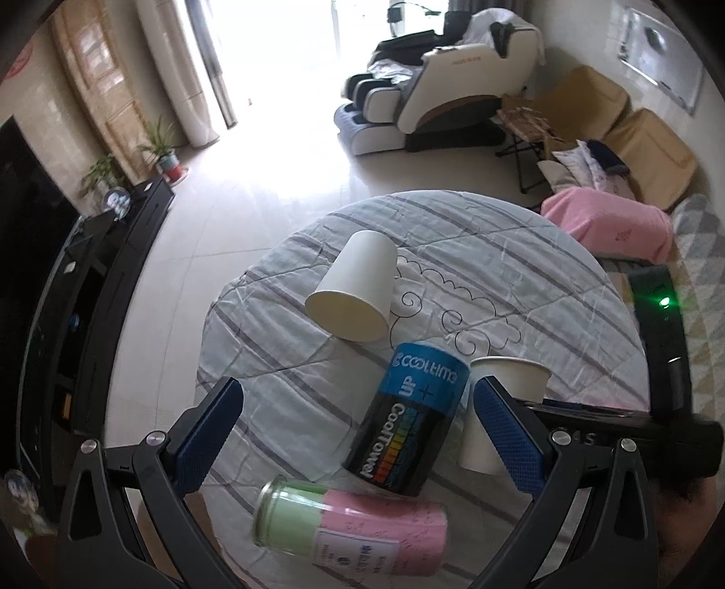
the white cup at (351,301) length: 10.2 cm
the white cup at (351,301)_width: 6.0 cm
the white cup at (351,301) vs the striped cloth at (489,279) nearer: The white cup
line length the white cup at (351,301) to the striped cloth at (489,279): 16.8 cm
